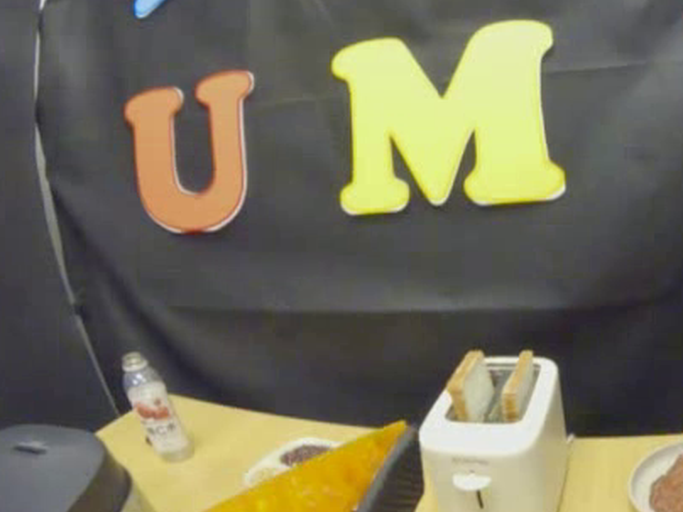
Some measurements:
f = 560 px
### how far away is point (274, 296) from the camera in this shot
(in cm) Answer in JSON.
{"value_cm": 94.7}

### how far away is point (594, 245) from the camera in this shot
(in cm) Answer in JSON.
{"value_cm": 72.6}

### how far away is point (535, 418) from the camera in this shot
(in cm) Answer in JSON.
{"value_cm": 48.9}

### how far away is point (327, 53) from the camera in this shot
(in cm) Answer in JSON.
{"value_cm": 84.2}

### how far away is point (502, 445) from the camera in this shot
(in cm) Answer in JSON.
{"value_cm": 46.5}

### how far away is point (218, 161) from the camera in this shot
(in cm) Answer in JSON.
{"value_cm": 94.1}

